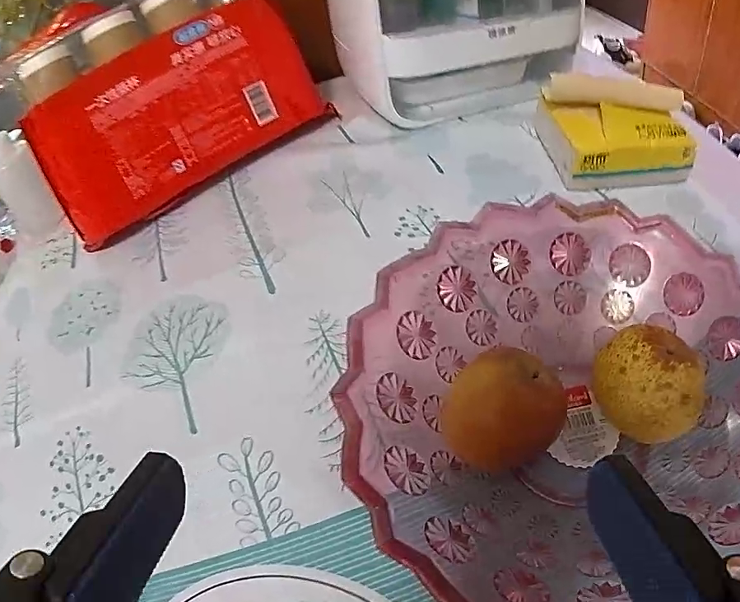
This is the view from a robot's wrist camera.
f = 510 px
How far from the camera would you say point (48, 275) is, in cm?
44.5
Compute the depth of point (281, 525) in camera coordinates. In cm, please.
27.6
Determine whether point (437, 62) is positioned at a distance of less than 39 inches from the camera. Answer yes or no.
Yes.
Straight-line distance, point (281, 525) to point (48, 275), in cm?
36.3
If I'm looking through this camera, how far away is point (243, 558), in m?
0.264
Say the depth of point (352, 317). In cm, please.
27.4
